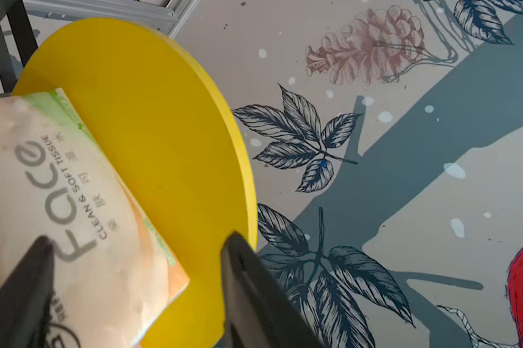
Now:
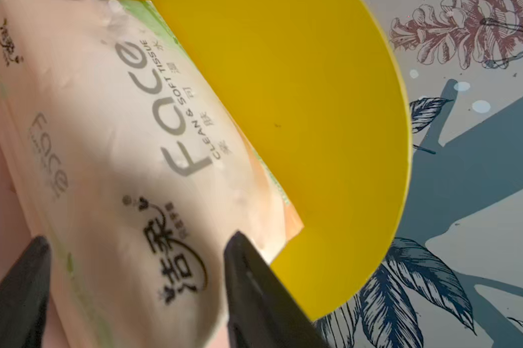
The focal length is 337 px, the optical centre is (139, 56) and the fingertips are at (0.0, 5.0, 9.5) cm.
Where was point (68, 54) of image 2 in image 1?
out of view
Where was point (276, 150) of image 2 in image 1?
[164, 214]
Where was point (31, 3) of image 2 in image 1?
out of view
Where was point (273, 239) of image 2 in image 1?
[154, 302]
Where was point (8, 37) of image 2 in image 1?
out of view
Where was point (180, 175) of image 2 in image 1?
[65, 262]
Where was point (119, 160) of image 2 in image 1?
[8, 261]
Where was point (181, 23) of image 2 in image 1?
[84, 103]
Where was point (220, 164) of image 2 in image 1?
[105, 243]
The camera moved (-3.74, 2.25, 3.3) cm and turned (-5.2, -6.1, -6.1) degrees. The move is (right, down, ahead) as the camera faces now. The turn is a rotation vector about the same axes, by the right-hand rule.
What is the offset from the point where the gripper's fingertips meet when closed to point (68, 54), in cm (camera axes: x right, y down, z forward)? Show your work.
In image 1: out of view, so can't triangulate
Estimated depth ≈ 12.2 cm
Right of the camera = (x - centre x) * depth / focal length = (68 - 139) * 12.2 / 337 = -2.6 cm
Down from the camera = (y - centre y) * depth / focal length = (54 - 56) * 12.2 / 337 = -0.1 cm
Offset = (right, down, depth) - fingertips = (-2.6, -0.1, 12.2) - (0.0, 5.0, 9.5) = (-2.6, -5.1, 2.7) cm
Between the fingers? no
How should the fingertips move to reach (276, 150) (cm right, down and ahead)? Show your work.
In image 1: (164, 214)
Lens distortion: small
Corrected for the turn = (164, 214) rotated by (5.2, 6.1, 6.1) degrees = (184, 183)
Shift in x = 184 - 276 = -92 px
Pixels from centre = 184 - 139 = 45 px
Depth = (focal length * move right - pixels from centre * move ahead) / shift = (337 * (-3.74) - 45 * 3.3) / (-92) = (-1260.38 - 148.5) / (-92) = -1408.88 / (-92) = 15.3 cm
Right of the camera ≈ 6.2 cm
Down from the camera ≈ 4.0 cm
Offset = (right, down, depth) - fingertips = (6.2, 4.0, 15.3) - (0.0, 5.0, 9.5) = (6.2, -1.0, 5.8) cm
Between the fingers? no
